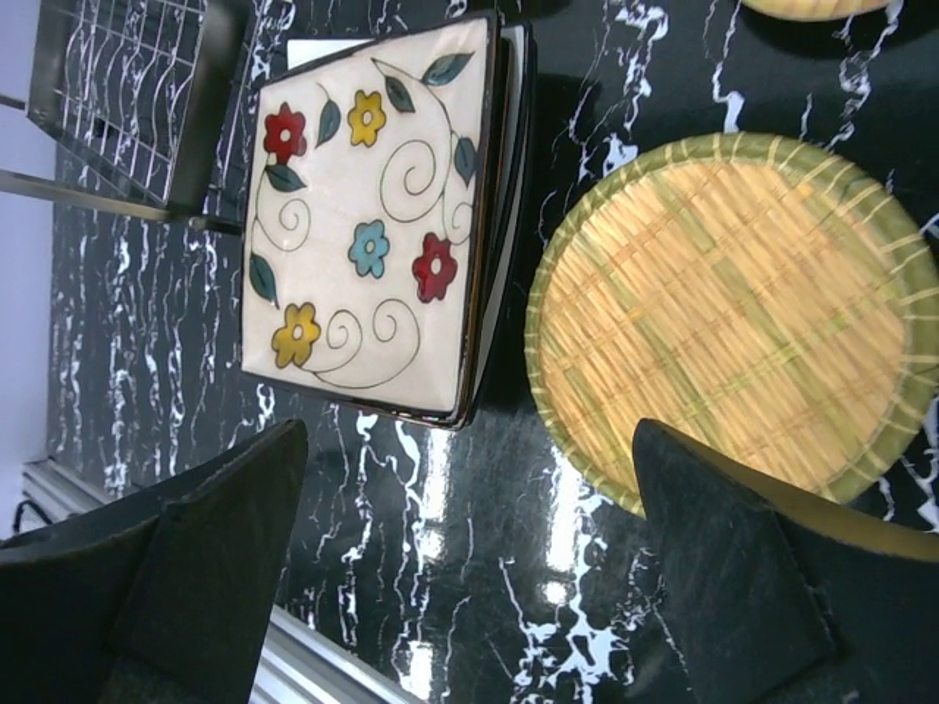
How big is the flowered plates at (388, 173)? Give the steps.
Real size ≈ 21.2 cm
Opposite edges: (360, 407), (405, 34)
Size in the image = √((405 - 360)² + (407 - 34)²) = 376 px
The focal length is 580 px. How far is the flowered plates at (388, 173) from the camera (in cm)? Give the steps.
Distance from the camera = focal length × real size / size in the image = 580 × 21.2 / 376 = 32.7 cm
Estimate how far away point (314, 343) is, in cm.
37.5
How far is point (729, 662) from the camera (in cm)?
9.4
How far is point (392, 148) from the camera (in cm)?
33.7
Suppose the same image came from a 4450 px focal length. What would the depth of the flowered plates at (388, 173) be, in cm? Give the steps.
Distance from the camera = focal length × real size / size in the image = 4450 × 21.2 / 376 = 250.9 cm
